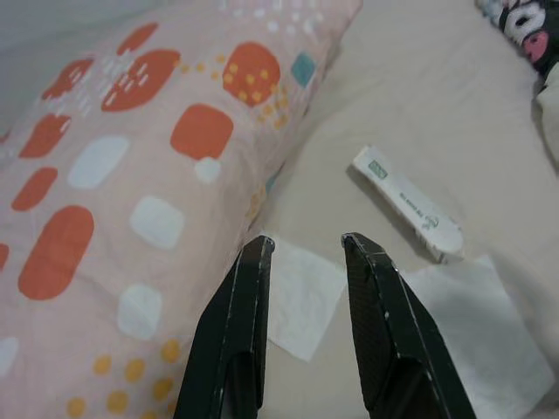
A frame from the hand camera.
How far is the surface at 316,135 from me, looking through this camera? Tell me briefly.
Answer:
It's 0.47 meters away.
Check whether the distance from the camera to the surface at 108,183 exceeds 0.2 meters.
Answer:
yep
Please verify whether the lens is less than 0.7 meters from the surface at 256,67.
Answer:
yep
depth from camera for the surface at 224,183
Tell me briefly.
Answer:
Depth: 0.33 meters.
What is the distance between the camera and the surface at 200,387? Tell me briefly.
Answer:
About 0.06 meters.
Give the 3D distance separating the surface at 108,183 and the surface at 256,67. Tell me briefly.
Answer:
It comes to 0.18 meters.
